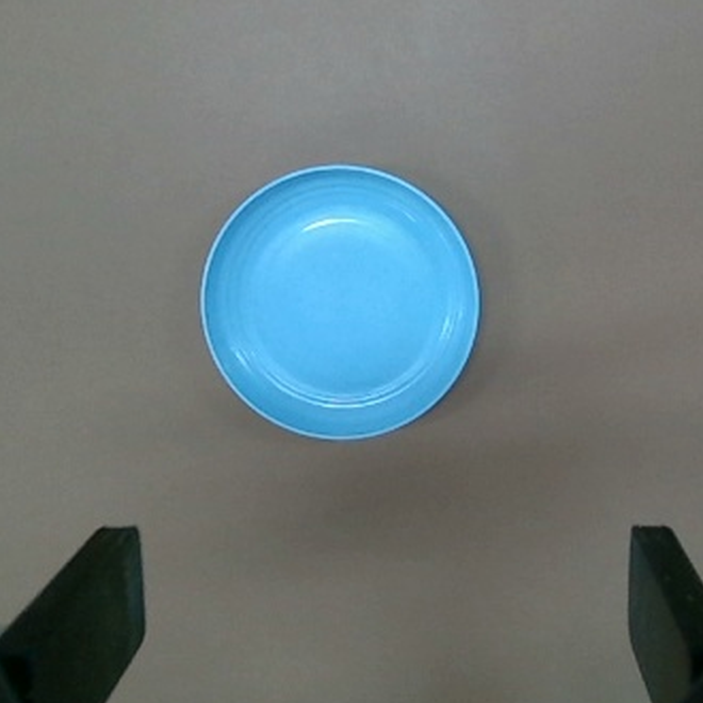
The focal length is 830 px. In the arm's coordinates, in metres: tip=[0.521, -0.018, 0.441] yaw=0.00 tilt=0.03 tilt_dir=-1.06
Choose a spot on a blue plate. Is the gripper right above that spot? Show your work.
Blue plate: pixel (337, 275)
Spot straight below the gripper: (420, 249)
Error right in the picture ≈ -0.061 m
Error up in the picture ≈ -0.018 m
Picture right, in the arm's axes = (cos(yaw), sin(yaw)) = (cos(0.00), sin(0.00)) = (1.000, 0.000)
Picture up, in the arm's axes = (-sin(yaw), cos(yaw)) = (0.000, 1.000)
Move = error right * picture right + error up * picture up = -0.061 * (1.000, 0.000) + (-0.018) * (0.000, 1.000) = (-0.061, -0.018) m
Goal = tip + move = (0.521, -0.018) + (-0.061, -0.018) = (0.460, -0.036) m
Length of the move = sqrt((-0.061)^2 + (-0.018)^2) = 0.064 m
Lined up (within 0.02 m)? 0.064 >= 0.02, so no
